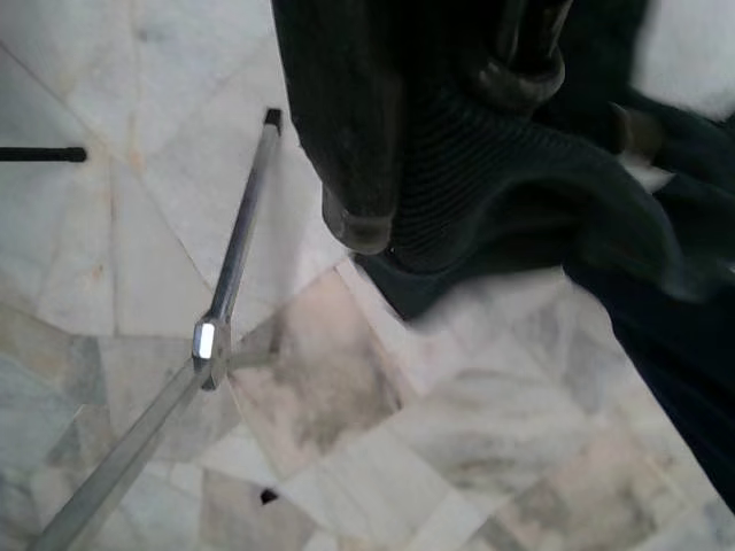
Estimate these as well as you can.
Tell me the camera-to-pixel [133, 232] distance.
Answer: 78.8cm
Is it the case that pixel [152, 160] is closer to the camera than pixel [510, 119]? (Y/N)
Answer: N
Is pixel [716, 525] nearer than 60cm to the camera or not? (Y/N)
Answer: N
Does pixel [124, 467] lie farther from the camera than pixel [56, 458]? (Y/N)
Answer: N
